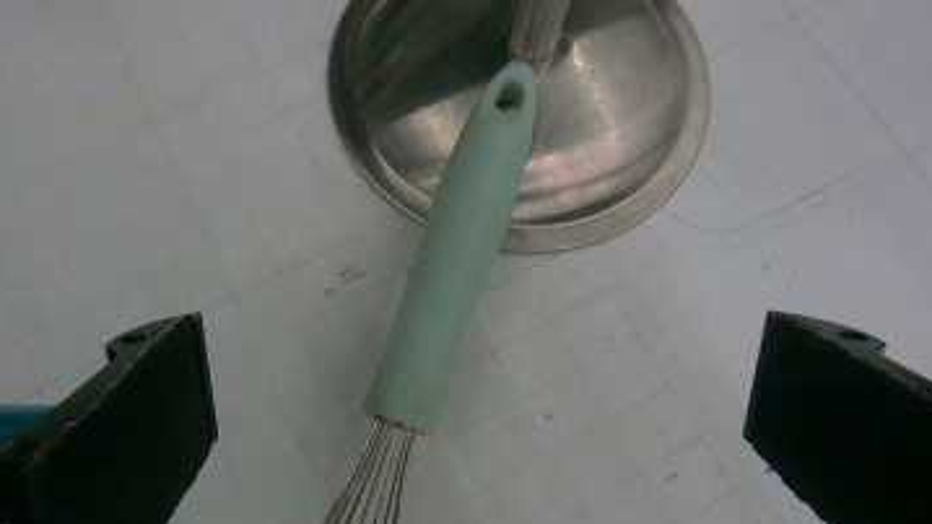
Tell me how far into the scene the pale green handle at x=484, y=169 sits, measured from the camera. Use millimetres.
167mm
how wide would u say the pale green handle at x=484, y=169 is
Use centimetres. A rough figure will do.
2cm
